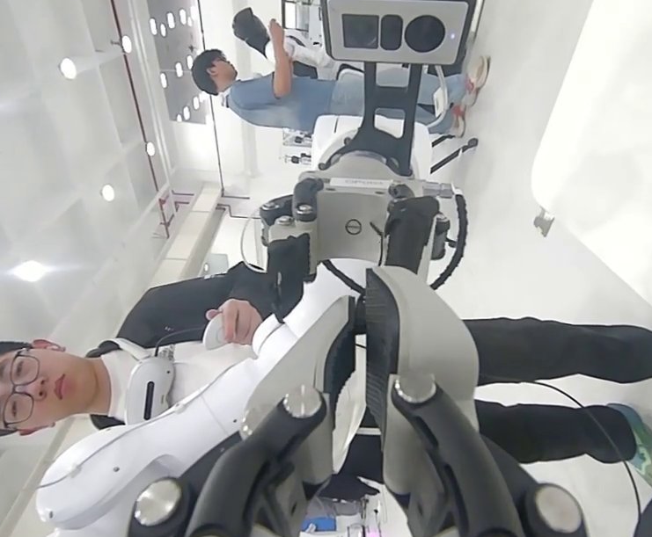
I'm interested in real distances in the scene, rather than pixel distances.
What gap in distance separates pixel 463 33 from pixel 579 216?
1.129 ft

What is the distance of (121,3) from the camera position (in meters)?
5.97

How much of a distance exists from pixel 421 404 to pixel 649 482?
1307mm

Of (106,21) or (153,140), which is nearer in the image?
(106,21)

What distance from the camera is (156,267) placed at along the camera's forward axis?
678.9 cm

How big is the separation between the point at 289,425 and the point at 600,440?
3.910 feet

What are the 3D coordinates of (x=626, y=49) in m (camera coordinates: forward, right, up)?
(0.384, 0.303, 0.218)

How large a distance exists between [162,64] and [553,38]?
6.31m

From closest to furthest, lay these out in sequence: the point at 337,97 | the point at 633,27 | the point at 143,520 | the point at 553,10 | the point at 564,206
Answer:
the point at 143,520 → the point at 633,27 → the point at 564,206 → the point at 553,10 → the point at 337,97

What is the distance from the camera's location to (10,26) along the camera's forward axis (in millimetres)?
4520

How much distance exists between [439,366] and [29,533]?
568.1 cm

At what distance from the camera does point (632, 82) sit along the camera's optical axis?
371 millimetres

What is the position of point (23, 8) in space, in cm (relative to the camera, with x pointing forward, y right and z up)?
(464.3, -315.6, 271.7)

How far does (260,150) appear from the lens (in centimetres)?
671.6

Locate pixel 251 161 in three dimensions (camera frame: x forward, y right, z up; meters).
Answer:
(6.817, -1.201, 1.753)

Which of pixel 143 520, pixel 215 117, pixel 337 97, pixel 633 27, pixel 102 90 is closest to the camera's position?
pixel 143 520

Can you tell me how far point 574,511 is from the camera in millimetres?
62

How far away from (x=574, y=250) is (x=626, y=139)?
1.23 meters

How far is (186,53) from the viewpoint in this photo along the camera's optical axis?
6398mm

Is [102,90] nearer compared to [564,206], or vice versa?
[564,206]

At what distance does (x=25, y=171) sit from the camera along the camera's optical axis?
4.64m

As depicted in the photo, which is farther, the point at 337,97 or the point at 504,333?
the point at 337,97

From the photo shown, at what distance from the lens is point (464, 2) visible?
6.47 inches
